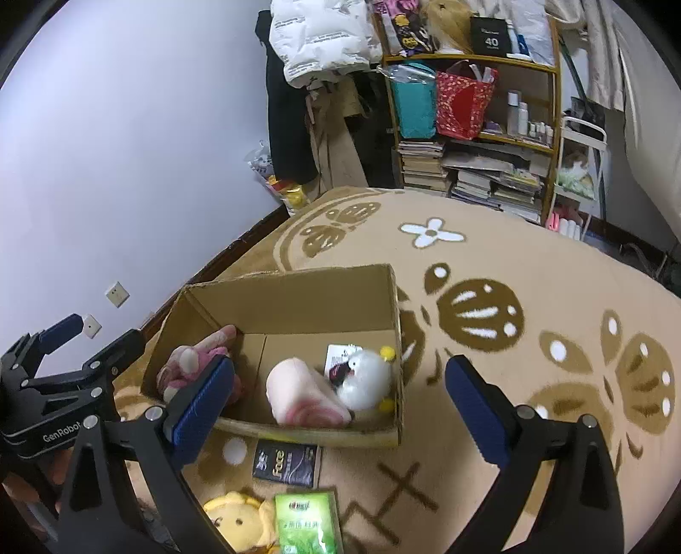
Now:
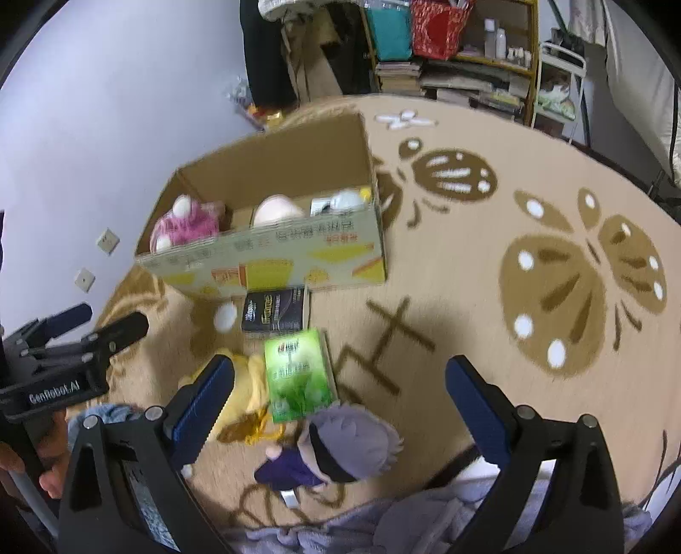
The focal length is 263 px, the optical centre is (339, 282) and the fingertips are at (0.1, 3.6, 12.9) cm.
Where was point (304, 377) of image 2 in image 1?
[313, 533]
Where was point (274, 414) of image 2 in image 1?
[282, 552]
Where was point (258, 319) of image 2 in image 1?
[269, 471]
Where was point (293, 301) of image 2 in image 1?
[304, 459]
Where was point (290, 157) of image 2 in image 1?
[309, 299]
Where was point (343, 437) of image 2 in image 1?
out of view
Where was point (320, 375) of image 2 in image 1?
[328, 533]
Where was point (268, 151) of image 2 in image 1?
[287, 290]
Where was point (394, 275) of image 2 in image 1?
[407, 439]
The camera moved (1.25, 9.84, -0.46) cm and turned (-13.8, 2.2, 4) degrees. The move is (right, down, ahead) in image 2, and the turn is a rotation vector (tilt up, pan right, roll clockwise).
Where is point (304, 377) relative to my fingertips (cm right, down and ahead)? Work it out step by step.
In image 1: (313, 533)
Lens distortion: too large to triangulate
Estimated depth ≈ 19.8 cm
Right of the camera ≈ -2.8 cm
Down from the camera ≈ 7.5 cm
From the fingertips = (right, down, depth) - fingertips = (-2.8, 7.5, 19.8) - (0.1, 3.6, 12.9) = (-2.9, 3.9, 6.9) cm
Between the fingers? no
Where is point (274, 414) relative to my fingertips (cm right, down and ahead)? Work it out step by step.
In image 1: (282, 552)
Lens distortion: too large to triangulate
Estimated depth ≈ 18.9 cm
Right of the camera ≈ -5.3 cm
Down from the camera ≈ 10.6 cm
From the fingertips = (right, down, depth) - fingertips = (-5.3, 10.6, 18.9) - (0.1, 3.6, 12.9) = (-5.4, 7.0, 6.0) cm
Between the fingers? no
